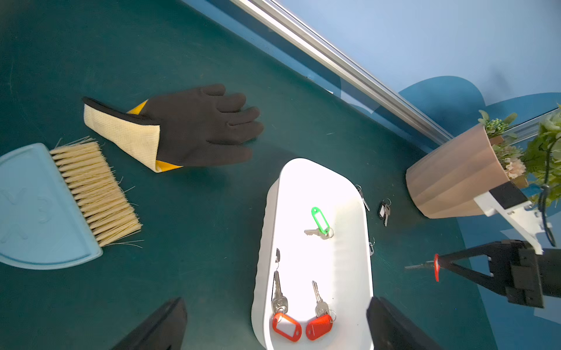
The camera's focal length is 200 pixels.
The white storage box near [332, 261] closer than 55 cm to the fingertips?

yep

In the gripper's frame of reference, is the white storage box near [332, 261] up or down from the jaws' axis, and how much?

down by 15.4 cm

